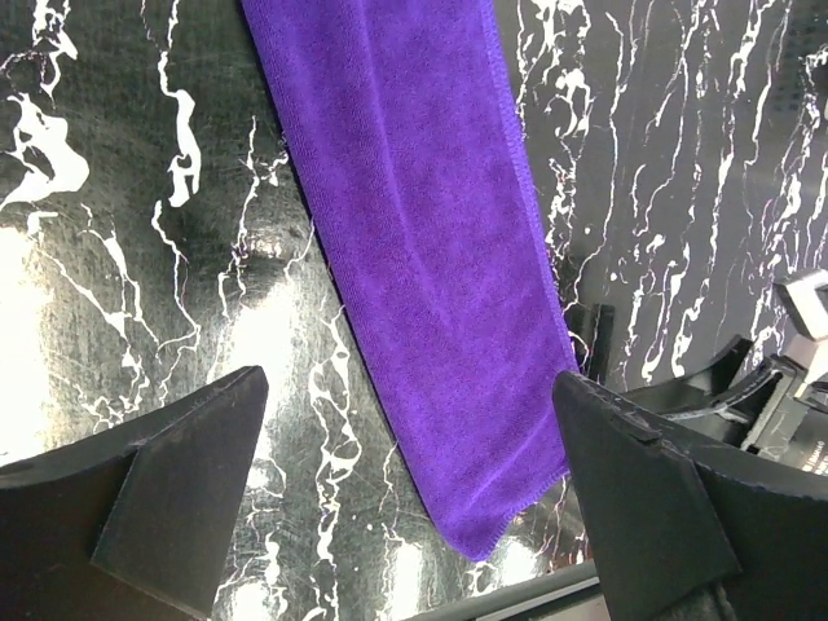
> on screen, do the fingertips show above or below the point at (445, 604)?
above
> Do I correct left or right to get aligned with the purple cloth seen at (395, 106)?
left
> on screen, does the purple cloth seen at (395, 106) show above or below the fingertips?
above
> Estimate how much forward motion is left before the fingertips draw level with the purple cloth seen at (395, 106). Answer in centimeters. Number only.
18.4
